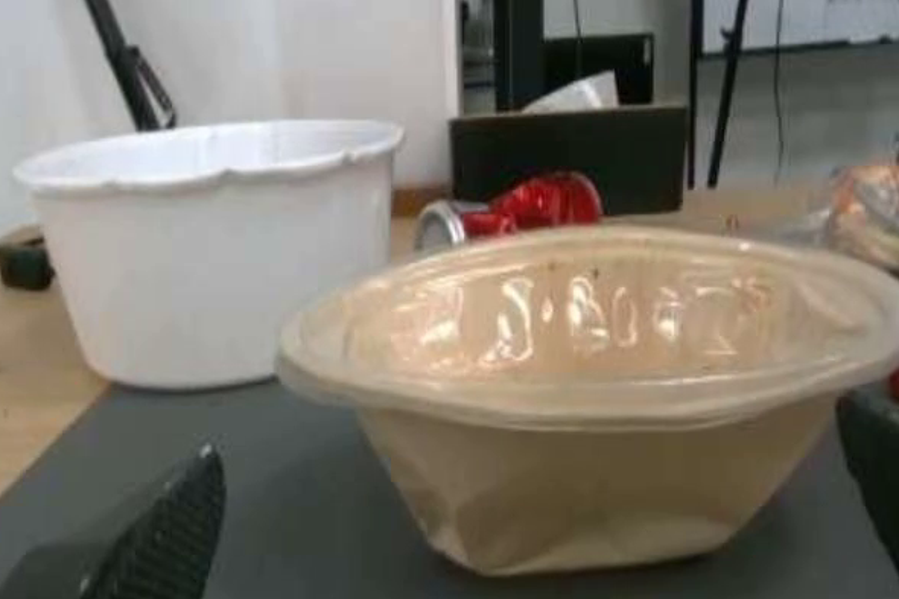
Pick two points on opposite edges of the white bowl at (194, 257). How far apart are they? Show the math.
True size ~ 18.5 cm
Edge pixels: (57, 273), (390, 236)
Apparent size = sqrt((390 - 57)**2 + (273 - 236)**2) = 335 px
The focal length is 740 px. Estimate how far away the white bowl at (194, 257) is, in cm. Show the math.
Depth = focal length * true size / apparent size = 740 * 18.5 / 335 = 40.9 cm
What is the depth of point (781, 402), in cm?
19.2
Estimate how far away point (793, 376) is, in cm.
19.5
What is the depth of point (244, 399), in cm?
39.9
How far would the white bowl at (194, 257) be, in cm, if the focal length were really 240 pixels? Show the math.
Depth = focal length * true size / apparent size = 240 * 18.5 / 335 = 13.3 cm
